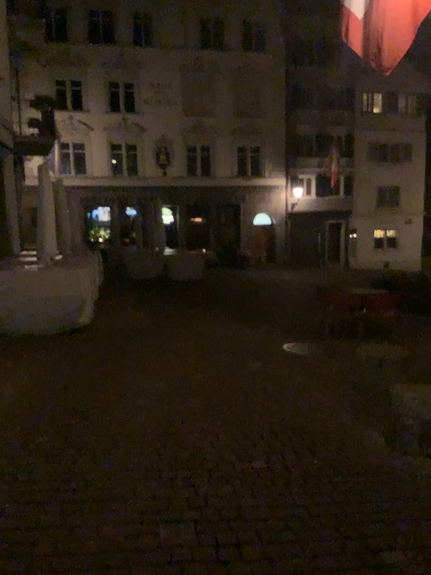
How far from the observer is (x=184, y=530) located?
2410mm

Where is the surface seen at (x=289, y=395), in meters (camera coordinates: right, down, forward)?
(0.70, 1.07, 4.53)

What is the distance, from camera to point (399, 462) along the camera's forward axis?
10.4 feet

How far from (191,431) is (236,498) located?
96 cm

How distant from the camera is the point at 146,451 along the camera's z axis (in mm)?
3250

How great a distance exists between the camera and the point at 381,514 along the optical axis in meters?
2.60

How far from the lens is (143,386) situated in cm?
461

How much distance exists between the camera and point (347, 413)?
4.10 meters

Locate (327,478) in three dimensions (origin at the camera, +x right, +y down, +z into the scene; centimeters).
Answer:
(70, 122, 298)

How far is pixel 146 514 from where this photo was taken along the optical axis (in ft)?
8.31

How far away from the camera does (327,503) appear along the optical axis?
270 centimetres

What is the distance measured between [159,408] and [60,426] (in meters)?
0.82

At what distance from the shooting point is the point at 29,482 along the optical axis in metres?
2.81

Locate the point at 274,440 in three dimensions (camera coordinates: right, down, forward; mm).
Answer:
(433, 1162, 3523)
